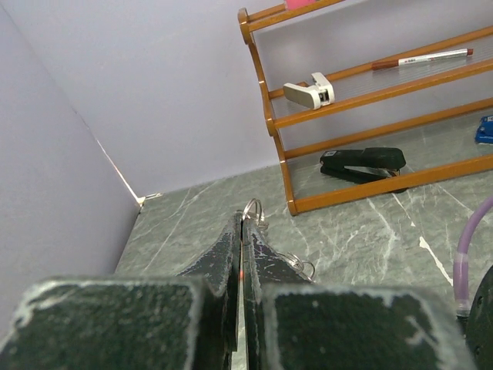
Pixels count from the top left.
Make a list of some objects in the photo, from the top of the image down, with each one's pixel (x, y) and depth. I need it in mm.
1. white marker: [464, 52]; 453 mm
2. wooden shelf rack: [381, 86]; 465 mm
3. white hole punch: [316, 95]; 443 mm
4. black stapler: [359, 166]; 536 mm

